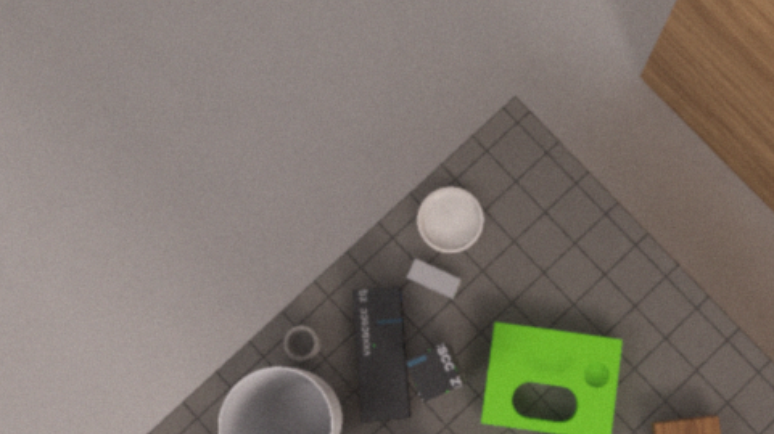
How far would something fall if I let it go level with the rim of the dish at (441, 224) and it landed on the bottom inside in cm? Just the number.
1.0

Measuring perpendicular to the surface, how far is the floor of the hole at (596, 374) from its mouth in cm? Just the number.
0.8

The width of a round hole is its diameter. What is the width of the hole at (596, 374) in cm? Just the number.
2.5

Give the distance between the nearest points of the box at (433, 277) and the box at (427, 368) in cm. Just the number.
4.4

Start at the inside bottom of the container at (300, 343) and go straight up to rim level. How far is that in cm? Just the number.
2.4

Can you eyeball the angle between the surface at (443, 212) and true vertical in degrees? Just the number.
90

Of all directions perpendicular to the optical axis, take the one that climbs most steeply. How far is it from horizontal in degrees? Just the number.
9

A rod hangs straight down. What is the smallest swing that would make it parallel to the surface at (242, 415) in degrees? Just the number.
5

